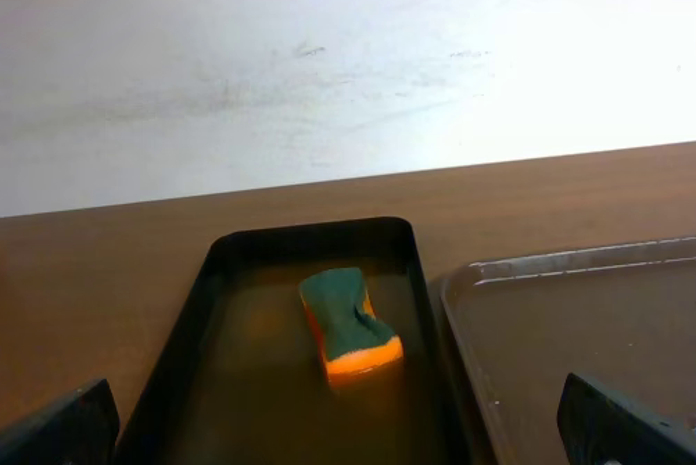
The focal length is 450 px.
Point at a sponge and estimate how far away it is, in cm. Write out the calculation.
Location: (359, 343)
Endpoints: (314, 334), (374, 310)
Size in the image = sqrt((374 - 314)**2 + (334 - 310)**2) = 65 px
Physical size ~ 4.8 cm
Distance = focal length * physical size / size in the image = 450 * 4.8 / 65 = 33.2 cm
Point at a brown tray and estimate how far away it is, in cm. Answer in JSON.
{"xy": [652, 315], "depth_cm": 33.3}
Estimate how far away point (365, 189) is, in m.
0.593
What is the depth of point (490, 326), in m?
0.343
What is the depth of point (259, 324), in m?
0.376
